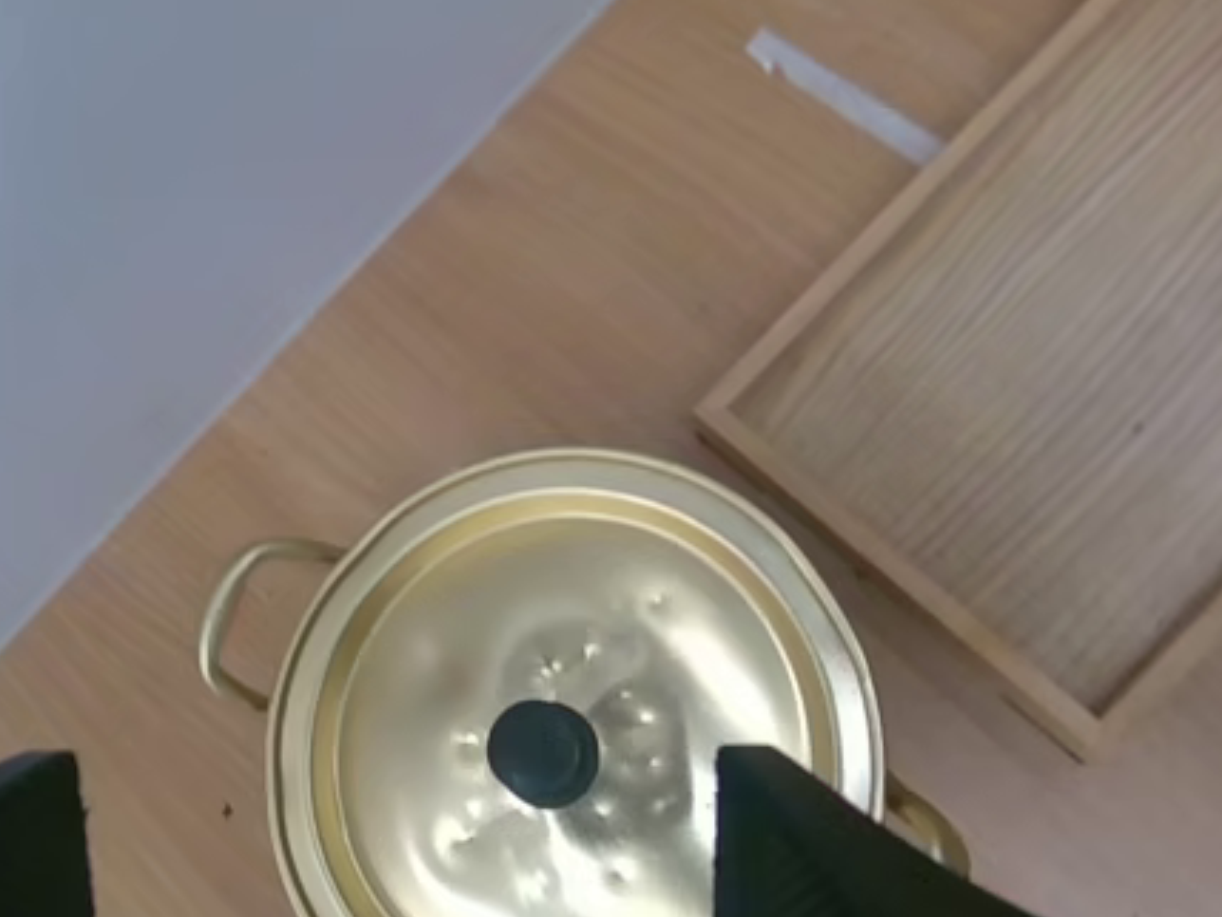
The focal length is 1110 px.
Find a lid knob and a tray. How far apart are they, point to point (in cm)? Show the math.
Lid knob: pixel (542, 744), depth ~ 27.7 cm
Tray: pixel (1095, 377), depth ~ 35.3 cm
Offset across the image ~ 20.6 cm
Depth offset = 35.3 - 27.7 = 7.6 cm
Distance = sqrt(offset across the image**2 + depth offset**2) = sqrt(20.6**2 + 7.6**2) = 22.0 cm
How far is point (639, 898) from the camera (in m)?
0.290
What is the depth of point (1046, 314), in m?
0.361
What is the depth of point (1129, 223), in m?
0.361
